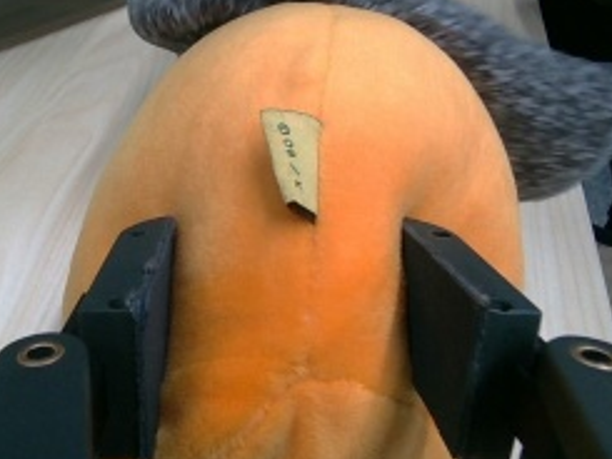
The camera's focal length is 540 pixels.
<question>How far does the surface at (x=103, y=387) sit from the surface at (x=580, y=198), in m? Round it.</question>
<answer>0.26 m</answer>
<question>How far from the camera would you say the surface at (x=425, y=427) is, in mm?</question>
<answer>94 mm</answer>
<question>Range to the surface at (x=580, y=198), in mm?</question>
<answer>270 mm</answer>
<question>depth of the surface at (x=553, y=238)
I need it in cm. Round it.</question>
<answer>25 cm</answer>
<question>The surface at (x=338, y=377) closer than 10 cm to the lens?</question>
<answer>yes</answer>
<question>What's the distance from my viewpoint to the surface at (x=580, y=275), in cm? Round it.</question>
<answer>24 cm</answer>
